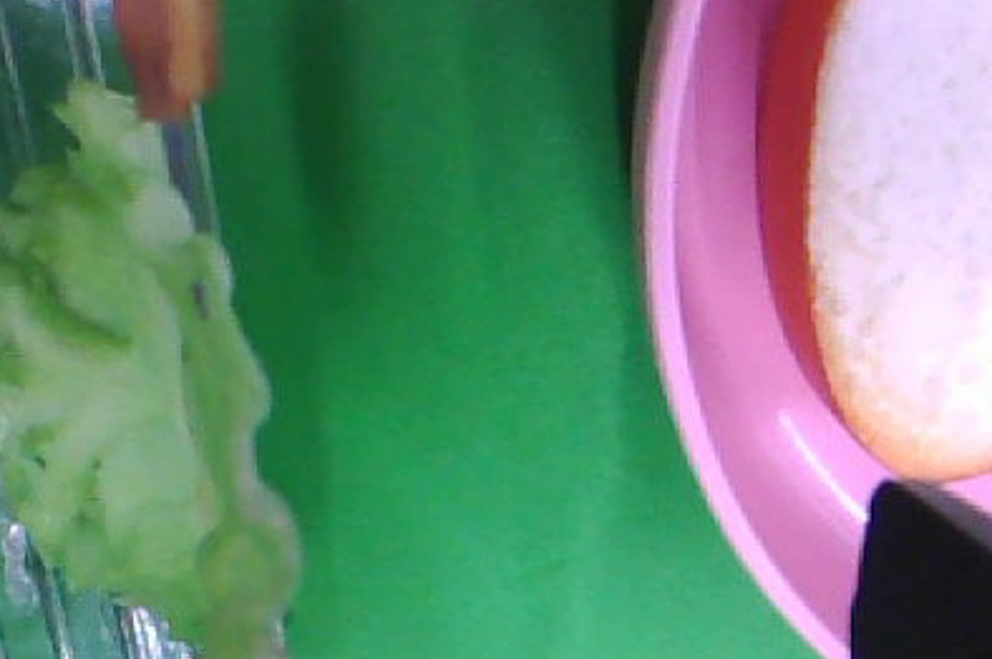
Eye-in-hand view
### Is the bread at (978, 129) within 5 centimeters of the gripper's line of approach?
No.

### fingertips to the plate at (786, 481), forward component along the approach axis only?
Counting only the direction the gripper points, the plate at (786, 481) is ahead of the jaw tips by 5.8 centimeters.

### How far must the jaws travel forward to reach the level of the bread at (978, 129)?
Counting only the direction the gripper points, the bread at (978, 129) is ahead of the jaw tips by 5.0 centimeters.

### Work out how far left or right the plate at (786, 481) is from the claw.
In the left-right direction, the plate at (786, 481) is displaced from the claw by 6.1 centimeters right.

